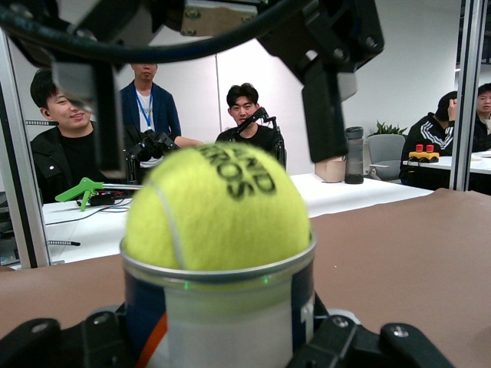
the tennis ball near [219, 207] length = 60 mm
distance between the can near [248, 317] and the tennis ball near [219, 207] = 34 mm
